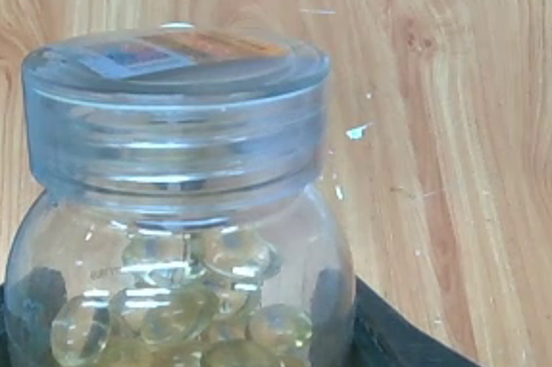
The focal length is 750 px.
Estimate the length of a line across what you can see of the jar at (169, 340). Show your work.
Physical size ~ 4.4 cm
Opposite edges: (10, 340), (349, 340)
Apparent size = 349 - 10 = 339 px
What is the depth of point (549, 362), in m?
0.380
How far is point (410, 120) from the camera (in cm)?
44.8
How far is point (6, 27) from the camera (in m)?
0.474
